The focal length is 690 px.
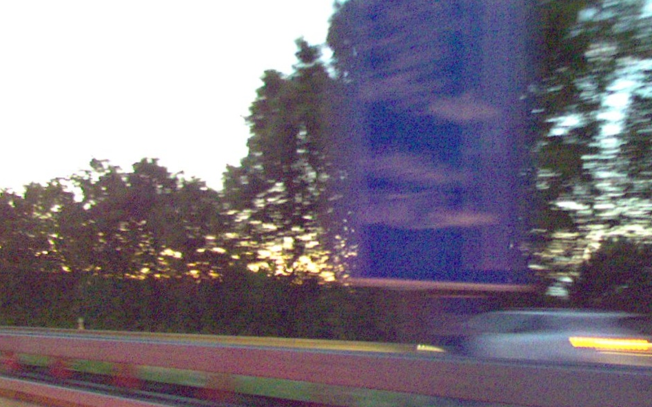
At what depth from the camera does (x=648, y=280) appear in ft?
57.0

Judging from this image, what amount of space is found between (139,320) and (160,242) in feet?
15.5

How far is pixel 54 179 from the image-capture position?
40.1 metres

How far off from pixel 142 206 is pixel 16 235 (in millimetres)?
15088

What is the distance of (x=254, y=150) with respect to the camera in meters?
27.4

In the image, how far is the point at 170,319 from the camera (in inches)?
1354

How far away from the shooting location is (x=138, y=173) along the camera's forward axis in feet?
115

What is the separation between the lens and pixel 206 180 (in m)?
31.1

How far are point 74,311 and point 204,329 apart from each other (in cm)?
1333

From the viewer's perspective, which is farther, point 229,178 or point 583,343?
point 229,178

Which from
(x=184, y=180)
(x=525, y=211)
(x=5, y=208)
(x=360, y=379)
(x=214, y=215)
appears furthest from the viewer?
(x=5, y=208)

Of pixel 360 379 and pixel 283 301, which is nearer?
pixel 360 379

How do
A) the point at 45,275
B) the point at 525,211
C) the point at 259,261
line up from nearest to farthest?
the point at 525,211
the point at 259,261
the point at 45,275

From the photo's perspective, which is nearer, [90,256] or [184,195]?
[184,195]

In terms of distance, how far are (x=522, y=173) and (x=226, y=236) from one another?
2260 cm

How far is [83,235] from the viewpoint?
37483 mm

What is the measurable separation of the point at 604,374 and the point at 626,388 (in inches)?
17.2

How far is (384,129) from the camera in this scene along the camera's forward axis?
15.7 ft

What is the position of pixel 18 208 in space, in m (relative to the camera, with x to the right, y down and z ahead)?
(-19.35, 0.45, 46.25)

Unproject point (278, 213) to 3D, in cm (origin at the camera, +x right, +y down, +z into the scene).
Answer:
(-173, 38, 2576)

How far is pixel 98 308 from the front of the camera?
3805cm

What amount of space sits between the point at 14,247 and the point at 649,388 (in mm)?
41798

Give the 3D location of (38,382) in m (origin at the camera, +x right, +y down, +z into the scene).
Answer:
(-2.89, 1.77, 7.15)
